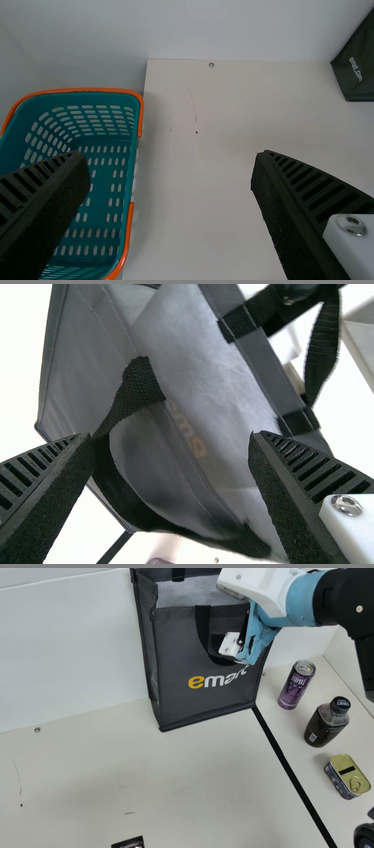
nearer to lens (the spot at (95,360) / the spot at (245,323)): the spot at (95,360)
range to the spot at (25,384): 446 millimetres
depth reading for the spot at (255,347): 217 millimetres
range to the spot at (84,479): 105 millimetres
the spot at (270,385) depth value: 229 millimetres
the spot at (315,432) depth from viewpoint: 224 millimetres
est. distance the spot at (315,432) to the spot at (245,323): 125 millimetres
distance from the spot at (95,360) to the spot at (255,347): 143 millimetres
